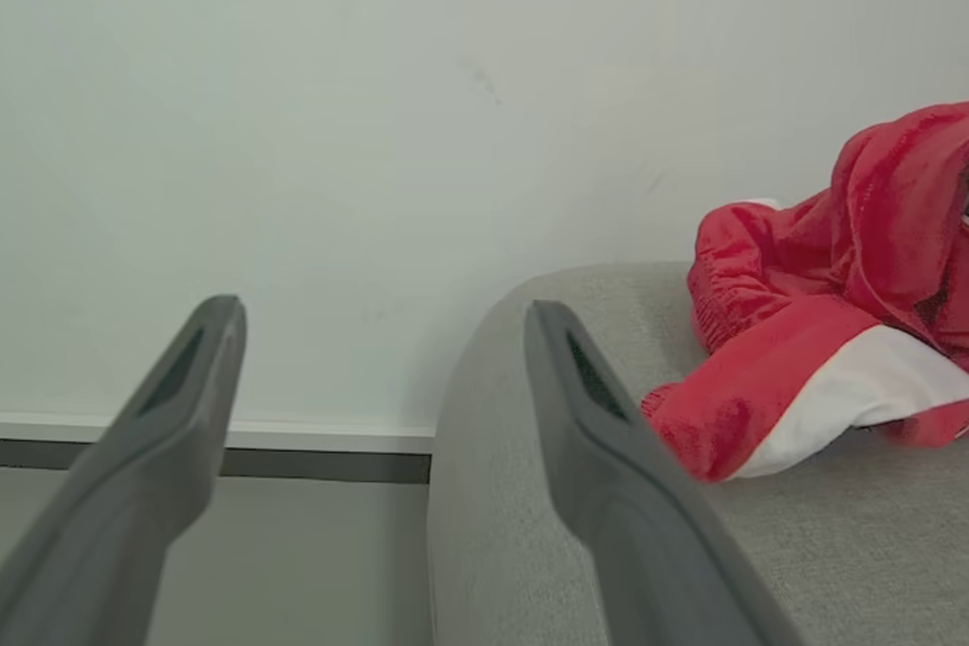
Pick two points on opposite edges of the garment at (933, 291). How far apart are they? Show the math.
Real size ≈ 13.7 cm
Opposite edges: (929, 445), (938, 106)
Size in pixels = √((938 − 929)² + (445 − 106)²) = 339 px
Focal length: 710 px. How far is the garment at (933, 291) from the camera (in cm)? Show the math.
Distance = focal length × real size / size in pixels = 710 × 13.7 / 339 = 28.7 cm
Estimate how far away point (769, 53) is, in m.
0.555
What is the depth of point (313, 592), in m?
0.644
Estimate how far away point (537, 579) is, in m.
0.311
